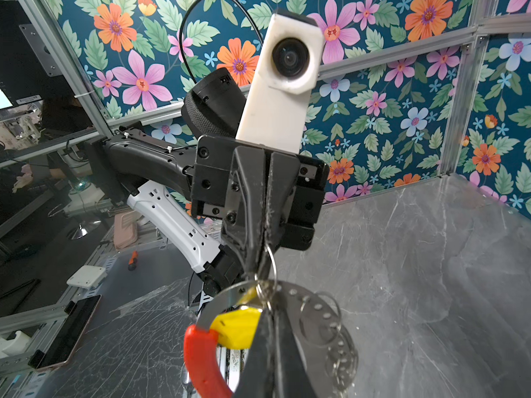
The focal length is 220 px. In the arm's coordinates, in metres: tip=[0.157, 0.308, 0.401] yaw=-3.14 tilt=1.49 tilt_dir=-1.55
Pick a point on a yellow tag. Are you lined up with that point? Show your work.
Yellow tag: at (234, 325)
Where the gripper would land, going straight down: below the image
Offset right in the image ~ -0.013 m
Offset up in the image ~ -0.005 m, ignoring height (the point only appears above the landing spot because of the viewpoint)
Image right, in the arm's axes = (cos(yaw), sin(yaw)) = (cos(-3.14), sin(-3.14)) = (-1.000, -0.002)
Image up, in the arm's axes = (-sin(yaw), cos(yaw)) = (0.002, -1.000)
Move = offset right * image right + offset up * image up = -0.013 * (-1.000, -0.002) + (-0.005) * (0.002, -1.000) = (0.013, 0.005) m
Goal = tip + move = (0.157, 0.308) + (0.013, 0.005) = (0.170, 0.313) m
Length of the move = sqrt(0.013**2 + 0.005**2) = 0.014 m
Lined up (within 0.02 m)? 0.014 < 0.02, so yes
